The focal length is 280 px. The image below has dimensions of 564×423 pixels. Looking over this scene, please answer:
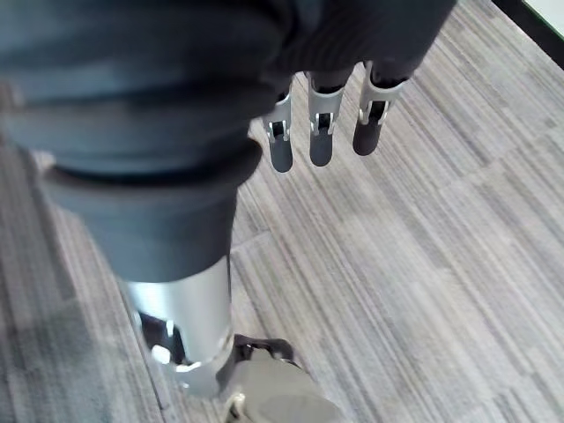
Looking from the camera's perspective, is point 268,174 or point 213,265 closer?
point 213,265

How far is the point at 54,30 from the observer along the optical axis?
4.5cm

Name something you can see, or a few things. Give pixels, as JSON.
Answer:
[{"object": "grey floor", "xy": [422, 265]}]

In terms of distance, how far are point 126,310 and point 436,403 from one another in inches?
20.09

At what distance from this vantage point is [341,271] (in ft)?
1.558

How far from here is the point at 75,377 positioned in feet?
1.434

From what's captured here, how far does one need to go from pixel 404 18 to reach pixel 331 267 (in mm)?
436

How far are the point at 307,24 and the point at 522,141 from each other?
2.186 ft

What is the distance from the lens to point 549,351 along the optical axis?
0.442 m

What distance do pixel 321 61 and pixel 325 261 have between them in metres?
0.430

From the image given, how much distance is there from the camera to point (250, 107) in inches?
2.48

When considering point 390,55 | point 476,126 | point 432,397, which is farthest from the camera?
point 476,126

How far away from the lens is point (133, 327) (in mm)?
451

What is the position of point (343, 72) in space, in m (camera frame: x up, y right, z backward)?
(0.070, 0.034, -0.128)

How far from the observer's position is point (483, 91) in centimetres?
54.6

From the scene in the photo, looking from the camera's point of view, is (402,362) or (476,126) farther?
(476,126)

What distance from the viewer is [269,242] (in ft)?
1.602

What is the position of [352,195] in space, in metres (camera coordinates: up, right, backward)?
(0.054, 0.154, -0.507)
